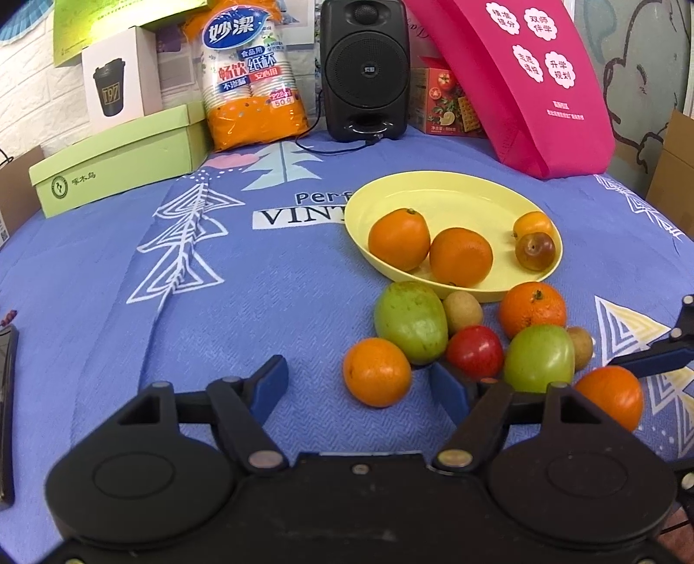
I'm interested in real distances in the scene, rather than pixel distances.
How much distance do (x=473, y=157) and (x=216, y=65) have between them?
38.8 centimetres

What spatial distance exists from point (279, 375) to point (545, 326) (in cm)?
12.4

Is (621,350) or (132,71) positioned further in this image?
(132,71)

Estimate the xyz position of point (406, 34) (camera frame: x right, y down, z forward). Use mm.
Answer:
(69, -360, 357)

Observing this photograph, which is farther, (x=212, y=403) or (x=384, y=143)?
(x=384, y=143)

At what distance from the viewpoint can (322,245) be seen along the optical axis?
245mm

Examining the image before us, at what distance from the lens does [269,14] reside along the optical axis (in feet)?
1.138

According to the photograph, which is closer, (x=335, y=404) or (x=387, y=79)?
(x=335, y=404)

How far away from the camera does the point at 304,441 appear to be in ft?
0.432

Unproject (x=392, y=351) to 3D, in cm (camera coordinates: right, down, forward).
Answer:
(1.6, 3.0, 14.6)

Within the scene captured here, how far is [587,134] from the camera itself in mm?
405

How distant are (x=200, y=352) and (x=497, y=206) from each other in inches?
11.57

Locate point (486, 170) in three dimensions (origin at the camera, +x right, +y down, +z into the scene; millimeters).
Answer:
(161, -146, 367)

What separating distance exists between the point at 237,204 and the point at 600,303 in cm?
33.2

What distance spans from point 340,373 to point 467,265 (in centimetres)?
10.2

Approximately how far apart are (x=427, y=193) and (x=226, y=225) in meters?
0.199

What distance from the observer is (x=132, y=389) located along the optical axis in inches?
5.41

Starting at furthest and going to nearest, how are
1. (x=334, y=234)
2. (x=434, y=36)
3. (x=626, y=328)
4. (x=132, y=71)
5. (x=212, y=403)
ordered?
(x=434, y=36) → (x=132, y=71) → (x=334, y=234) → (x=626, y=328) → (x=212, y=403)

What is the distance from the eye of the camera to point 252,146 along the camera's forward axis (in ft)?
1.417

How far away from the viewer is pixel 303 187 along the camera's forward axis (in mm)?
324

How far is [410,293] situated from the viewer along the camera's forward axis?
169 mm

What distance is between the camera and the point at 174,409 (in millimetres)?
74

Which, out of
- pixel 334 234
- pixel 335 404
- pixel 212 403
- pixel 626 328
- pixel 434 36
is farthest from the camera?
pixel 434 36
